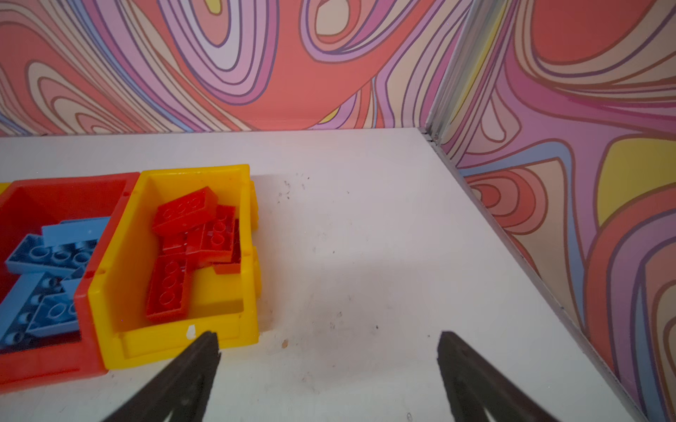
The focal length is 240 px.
| the red open-top plastic bin at <50, 199> approach-axis distance ahead of gripper | 7.1 inches |
| axial distance tip to the yellow bin at <135, 343> | 2.6 inches |
| finger-to-blue brick at <55, 320> gap | 11.4 inches |
| left/right shift for the red open-top plastic bin at <50, 199> | 11.9 inches to the left |
